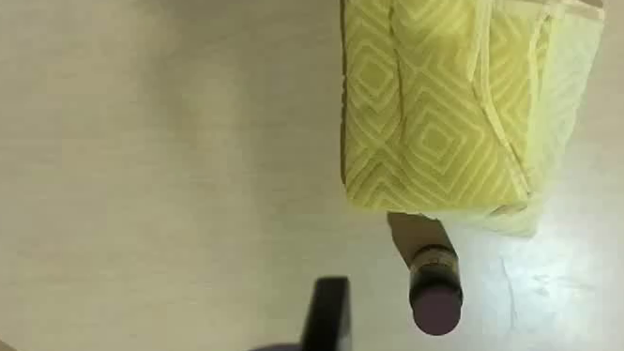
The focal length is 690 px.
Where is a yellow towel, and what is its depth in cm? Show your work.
Position in the image: (471, 42)
Endpoints: (345, 55), (581, 96)
Span in the image = √((581 − 345)² + (96 − 55)²) = 240 px
Actual span ≈ 19.5 cm
Distance = focal length × actual span / span in the image = 690 × 19.5 / 240 = 56.1 cm
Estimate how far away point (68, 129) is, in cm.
60.2
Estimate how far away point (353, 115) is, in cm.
57.1
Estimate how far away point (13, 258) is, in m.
0.654
